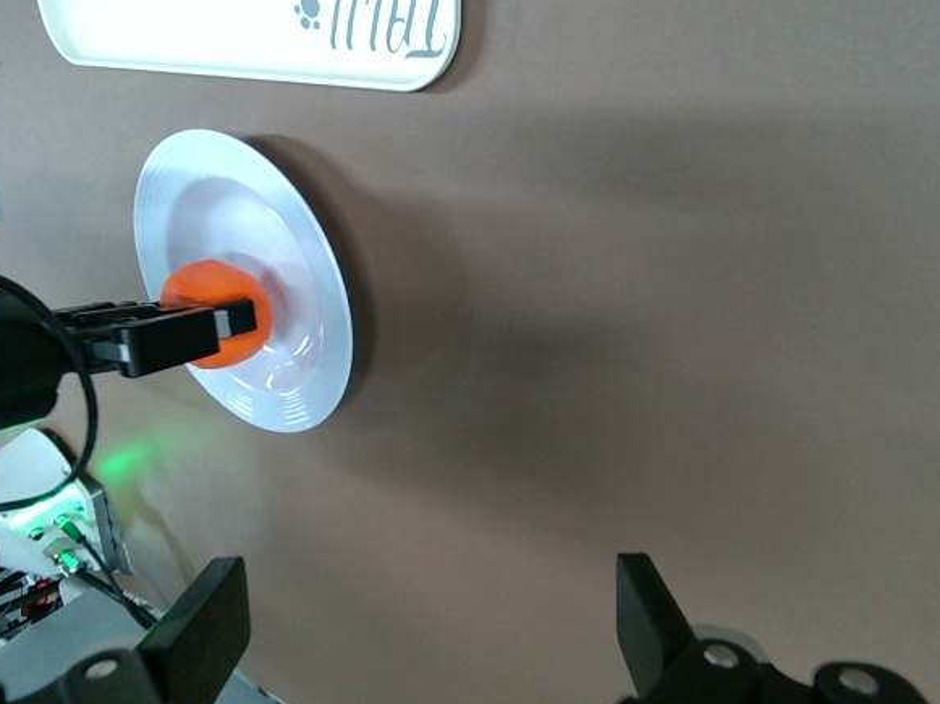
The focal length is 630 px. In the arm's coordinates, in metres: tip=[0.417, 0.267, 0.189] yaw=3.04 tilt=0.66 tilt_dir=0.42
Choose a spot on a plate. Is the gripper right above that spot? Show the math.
Plate: pixel (214, 199)
Going straight down, the gripper lands at: (664, 321)
Error right in the image ~ -0.316 m
Error up in the image ~ 0.029 m
Image right, in the arm's axes = (cos(yaw), sin(yaw)) = (cos(3.04), sin(3.04)) = (-0.995, 0.101)
Image up, in the arm's axes = (-sin(yaw), cos(yaw)) = (-0.101, -0.995)
Move = error right * image right + error up * image up = -0.316 * (-0.995, 0.101) + 0.029 * (-0.101, -0.995) = (0.311, -0.061) m
Target = tip + move = (0.417, 0.267) + (0.311, -0.061) = (0.728, 0.206) m
Length of the move = sqrt(0.311**2 + (-0.061)**2) = 0.317 m
Lined up (within 0.02 m)? 0.317 >= 0.02, so no
